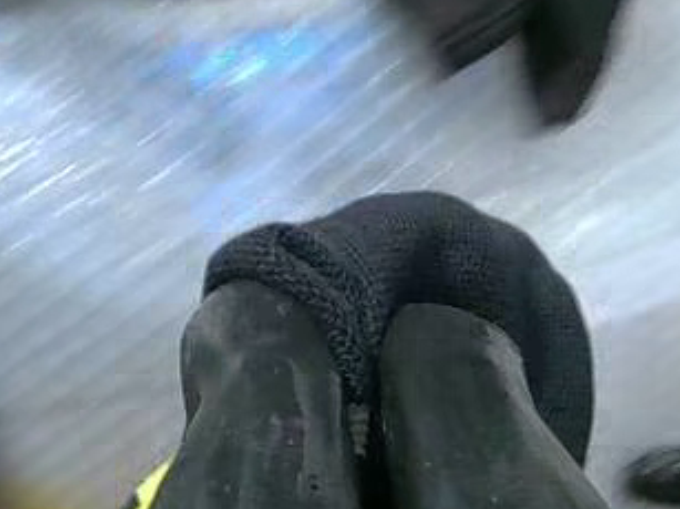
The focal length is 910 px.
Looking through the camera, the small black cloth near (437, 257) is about 101 mm away.
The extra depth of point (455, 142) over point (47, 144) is 38 mm.
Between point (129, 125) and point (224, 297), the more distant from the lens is point (129, 125).
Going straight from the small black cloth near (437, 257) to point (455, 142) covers 190 mm.
